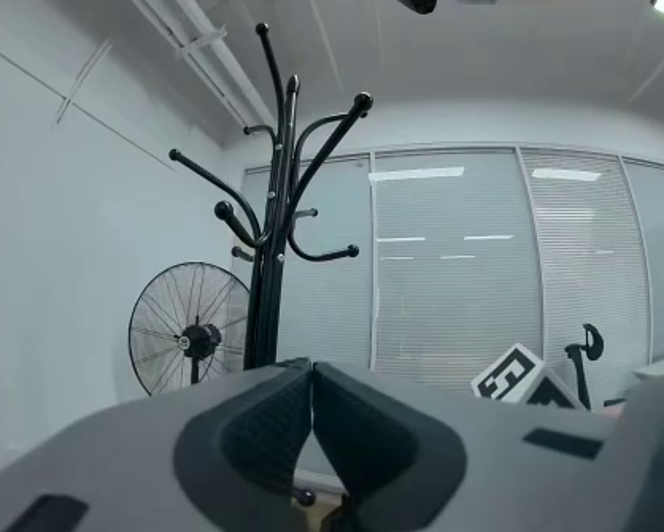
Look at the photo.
From the camera's point of view, is the spot at pixel column 326, row 294 more than 0.8 metres away? Yes or no?
Answer: yes
Say the depth of the coat stand @ column 275, row 231. Don't guess: give can't see it if it isn't shown.
Answer: 0.35 metres
